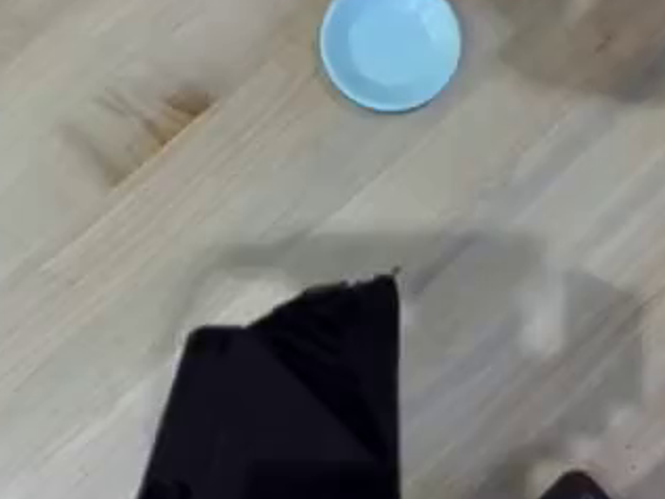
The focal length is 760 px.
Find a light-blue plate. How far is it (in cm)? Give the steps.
Location: (391, 42)
Opposite edges: (317, 42), (460, 42)
Apparent span = 460 − 317 = 143 px
Actual span ≈ 8.0 cm
Distance = focal length × actual span ÷ apparent span = 760 × 8.0 ÷ 143 = 42.5 cm
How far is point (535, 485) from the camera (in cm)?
42.9
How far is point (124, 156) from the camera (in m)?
0.42
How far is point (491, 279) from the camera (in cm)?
43.5
